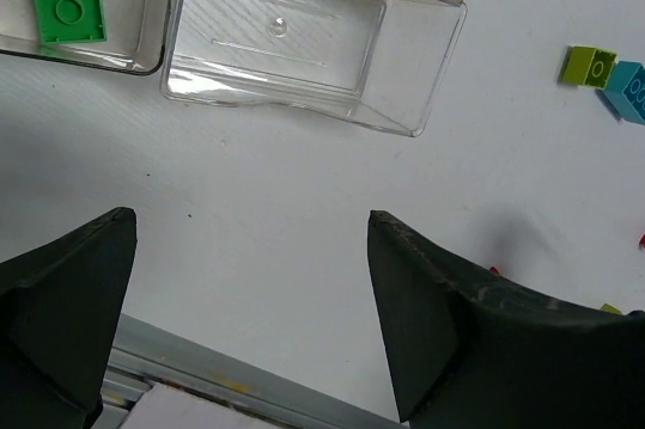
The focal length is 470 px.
Which side of the frame should the arm head for if it wants to avoid the small square green brick at (x=590, y=66): left or right?
Answer: Left.
A hand reaching in from which edge of the photo is more likely to knock the cyan brick at (x=630, y=91), left or right?
Answer: Right.
